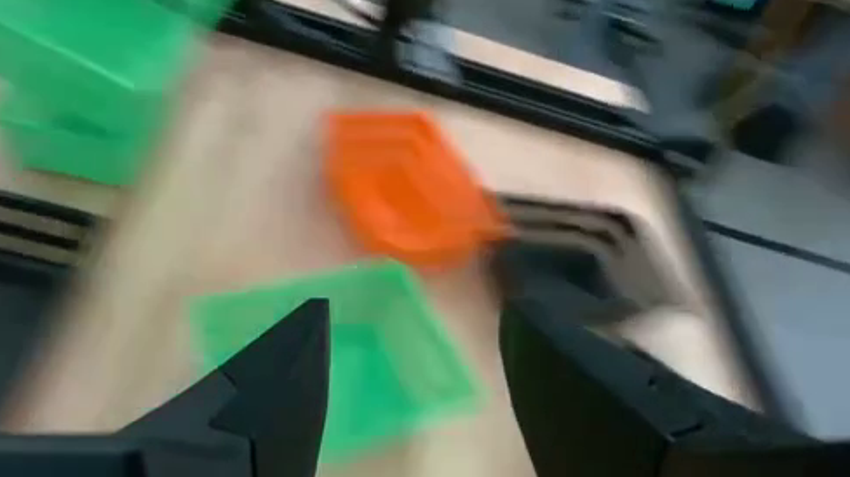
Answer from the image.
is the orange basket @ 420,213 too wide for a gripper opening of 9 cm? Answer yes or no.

Yes

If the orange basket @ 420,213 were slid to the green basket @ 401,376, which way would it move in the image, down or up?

Down

